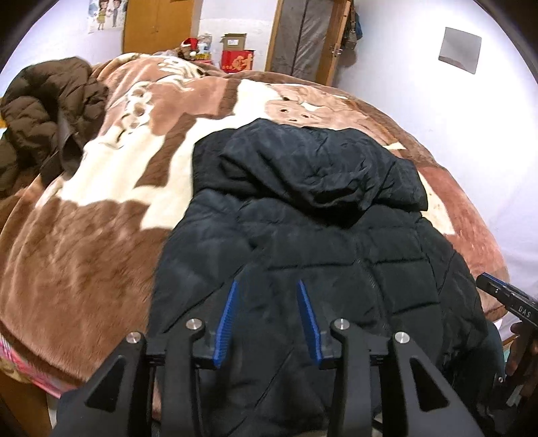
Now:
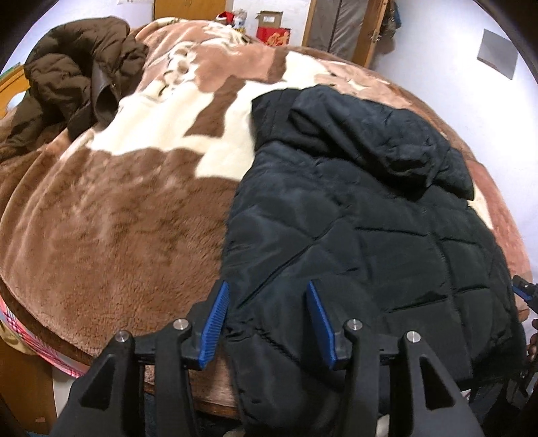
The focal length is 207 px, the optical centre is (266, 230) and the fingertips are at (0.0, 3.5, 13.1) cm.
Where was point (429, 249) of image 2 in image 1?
[356, 277]
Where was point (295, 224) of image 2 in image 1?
[205, 273]
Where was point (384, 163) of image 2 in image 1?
[308, 197]
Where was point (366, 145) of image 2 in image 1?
[290, 182]
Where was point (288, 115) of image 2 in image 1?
[219, 161]
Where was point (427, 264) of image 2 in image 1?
[353, 293]
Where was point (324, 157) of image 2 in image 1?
[252, 198]
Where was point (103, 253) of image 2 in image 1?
[74, 297]
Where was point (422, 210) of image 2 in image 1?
[354, 237]
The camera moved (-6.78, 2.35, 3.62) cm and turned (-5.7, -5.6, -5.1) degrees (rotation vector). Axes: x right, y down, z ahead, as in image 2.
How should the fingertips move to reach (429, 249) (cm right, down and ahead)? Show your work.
Match in image 1: (356, 277)
Lens distortion: too large to triangulate
Estimated depth ≈ 19.6 cm
Right of the camera ≈ 20.2 cm
Down from the camera ≈ 2.4 cm
Offset = (right, down, depth) - fingertips = (20.2, 2.4, 19.6) - (0.0, 3.5, 13.1) = (20.2, -1.1, 6.5) cm
Would closing now pinch that exact spot? no
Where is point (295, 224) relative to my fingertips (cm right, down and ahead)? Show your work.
Match in image 1: (205, 273)
Lens distortion: small
Without the rotation = (205, 273) rotated by (5.7, 5.6, 5.1) degrees = (225, 247)
Parallax in x = 225 - 295 = -70 px
Pixels from centre = 225 - 266 = -41 px
Depth = (focal length · move right - pixels from centre · move ahead) / parallax = (207 · (-6.78) - (-41) · 3.62) / (-70) = (-1403.46 - (-148.42)) / (-70) = -1255.04 / (-70) = 17.9 cm
Right of the camera = (x - centre x) · depth / focal length = (295 - 266) · 17.9 / 207 = 2.5 cm
Down from the camera = (y - centre y) · depth / focal length = (224 - 230) · 17.9 / 207 = -0.5 cm
Offset = (right, down, depth) - fingertips = (2.5, -0.5, 17.9) - (0.0, 3.5, 13.1) = (2.5, -4.0, 4.8) cm
Would closing now pinch that exact spot? no
